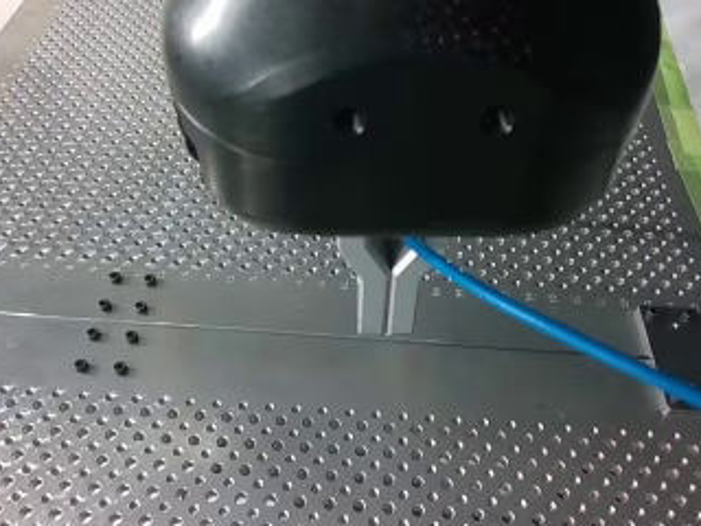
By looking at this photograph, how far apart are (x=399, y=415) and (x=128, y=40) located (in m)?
0.60

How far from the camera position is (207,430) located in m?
0.48

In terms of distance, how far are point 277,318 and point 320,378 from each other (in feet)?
0.23

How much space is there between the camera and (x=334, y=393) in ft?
1.66

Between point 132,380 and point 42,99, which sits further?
point 42,99

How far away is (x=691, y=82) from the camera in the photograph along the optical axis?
815 millimetres

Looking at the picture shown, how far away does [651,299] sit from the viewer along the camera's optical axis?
1.902 ft

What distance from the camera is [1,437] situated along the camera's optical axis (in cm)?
46.9

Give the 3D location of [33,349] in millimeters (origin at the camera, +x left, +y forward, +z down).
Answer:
(249, 520, 68)

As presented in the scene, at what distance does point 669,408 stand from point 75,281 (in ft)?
1.61

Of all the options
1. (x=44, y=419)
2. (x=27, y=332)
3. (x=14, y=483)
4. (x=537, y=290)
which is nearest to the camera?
(x=14, y=483)

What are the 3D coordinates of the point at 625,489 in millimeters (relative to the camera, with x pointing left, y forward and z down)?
(-190, 462, 157)

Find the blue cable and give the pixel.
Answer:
(568,336)

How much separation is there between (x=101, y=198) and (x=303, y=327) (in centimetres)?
25.0

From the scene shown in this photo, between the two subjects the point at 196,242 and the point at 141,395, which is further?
the point at 196,242

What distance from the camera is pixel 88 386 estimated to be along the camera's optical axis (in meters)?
0.50

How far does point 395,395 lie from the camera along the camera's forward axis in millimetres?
506

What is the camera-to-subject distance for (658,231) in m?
0.64
